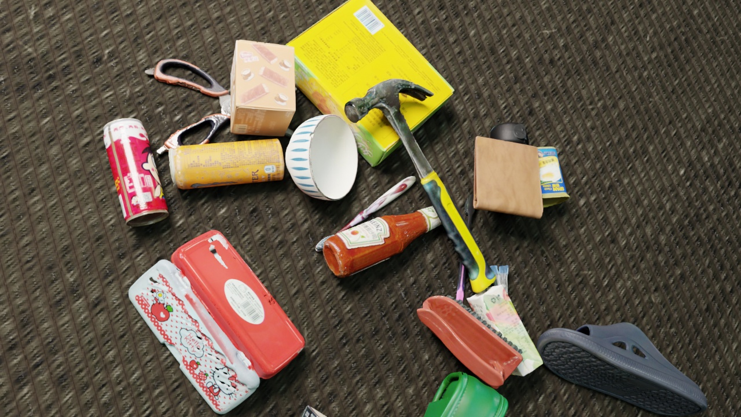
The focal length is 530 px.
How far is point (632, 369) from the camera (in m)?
0.72
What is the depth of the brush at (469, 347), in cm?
71.1
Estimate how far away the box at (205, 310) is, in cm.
66.6
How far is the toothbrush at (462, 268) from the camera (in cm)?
79.0
